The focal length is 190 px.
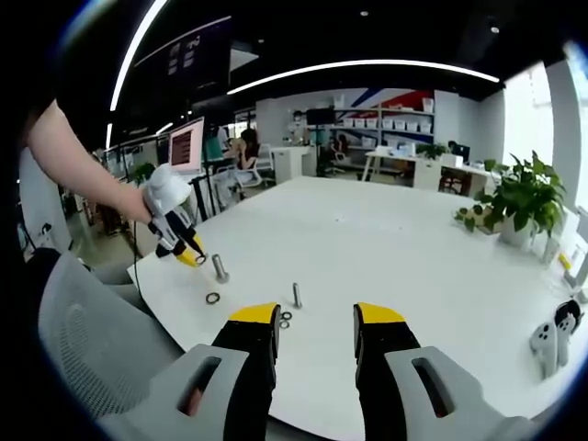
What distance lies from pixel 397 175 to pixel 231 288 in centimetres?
444.2

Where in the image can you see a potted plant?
[514, 207]

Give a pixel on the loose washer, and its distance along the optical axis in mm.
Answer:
[213,298], 351 mm

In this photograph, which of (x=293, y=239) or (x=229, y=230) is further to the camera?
(x=229, y=230)

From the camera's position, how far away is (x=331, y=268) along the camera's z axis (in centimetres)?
43.8

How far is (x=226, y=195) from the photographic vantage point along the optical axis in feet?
8.283

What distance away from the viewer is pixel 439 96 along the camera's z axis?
3341 millimetres

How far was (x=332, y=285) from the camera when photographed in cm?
38.8

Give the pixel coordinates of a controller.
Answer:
(552, 335)

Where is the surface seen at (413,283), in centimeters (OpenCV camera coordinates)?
(23.1, 14.1, 36.6)

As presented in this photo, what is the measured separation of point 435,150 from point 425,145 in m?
0.199

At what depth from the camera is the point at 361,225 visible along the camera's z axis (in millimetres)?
633

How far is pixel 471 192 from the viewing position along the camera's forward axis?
95.22 inches

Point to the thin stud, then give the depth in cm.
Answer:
(297,294), 32.2 cm

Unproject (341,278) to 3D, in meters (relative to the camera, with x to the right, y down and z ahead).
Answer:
(0.070, 0.130, 0.406)

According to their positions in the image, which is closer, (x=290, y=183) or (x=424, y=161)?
(x=290, y=183)

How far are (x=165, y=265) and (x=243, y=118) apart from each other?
23.233 ft

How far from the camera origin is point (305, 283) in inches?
15.64

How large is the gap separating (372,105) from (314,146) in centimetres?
228.0

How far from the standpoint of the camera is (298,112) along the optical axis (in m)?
5.282

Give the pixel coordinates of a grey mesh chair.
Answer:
(83, 349)

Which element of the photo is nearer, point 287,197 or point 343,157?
point 287,197
